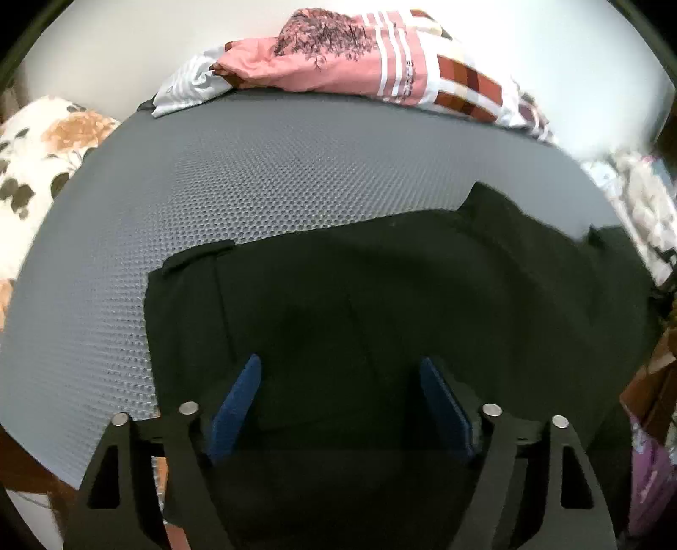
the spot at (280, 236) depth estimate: 17 centimeters
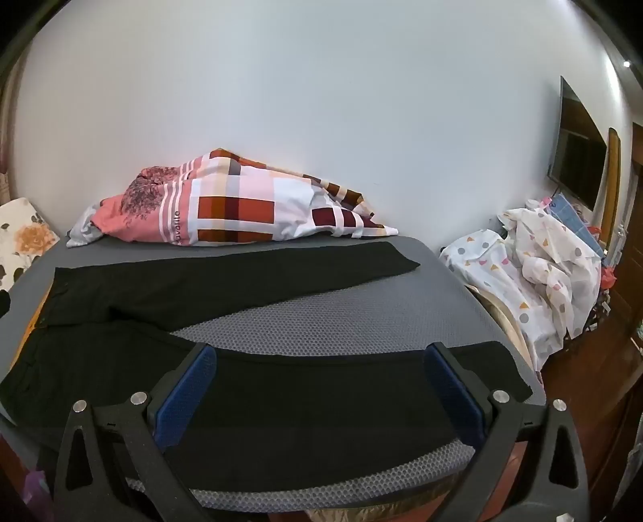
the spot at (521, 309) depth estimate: 53 centimeters
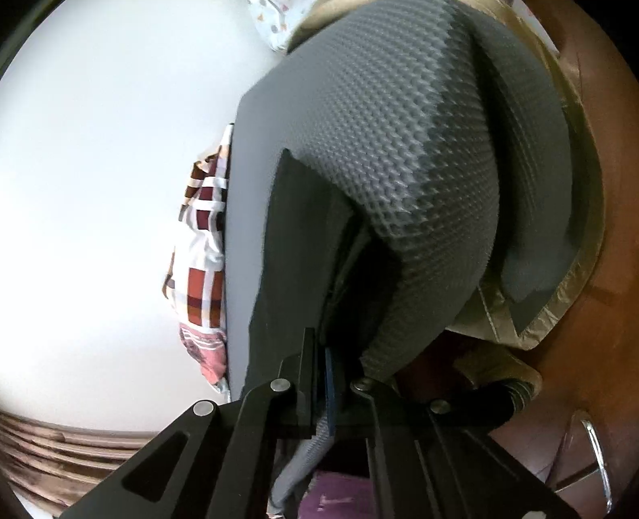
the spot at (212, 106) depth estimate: 56 centimeters
